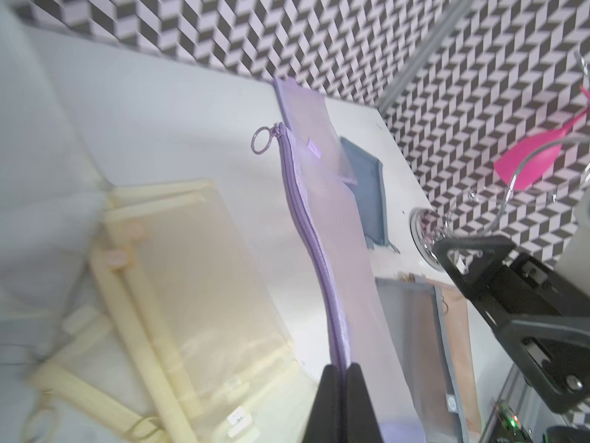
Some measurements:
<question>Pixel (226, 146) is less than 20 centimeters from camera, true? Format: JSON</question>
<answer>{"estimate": false}</answer>
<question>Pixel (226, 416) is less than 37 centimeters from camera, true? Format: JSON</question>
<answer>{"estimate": true}</answer>
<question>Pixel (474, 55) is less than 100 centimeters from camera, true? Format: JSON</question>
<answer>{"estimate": true}</answer>
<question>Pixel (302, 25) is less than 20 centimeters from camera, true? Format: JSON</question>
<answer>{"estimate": false}</answer>
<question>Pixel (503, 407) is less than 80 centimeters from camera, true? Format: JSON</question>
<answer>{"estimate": true}</answer>
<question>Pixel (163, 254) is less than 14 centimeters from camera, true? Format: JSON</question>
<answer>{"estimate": false}</answer>
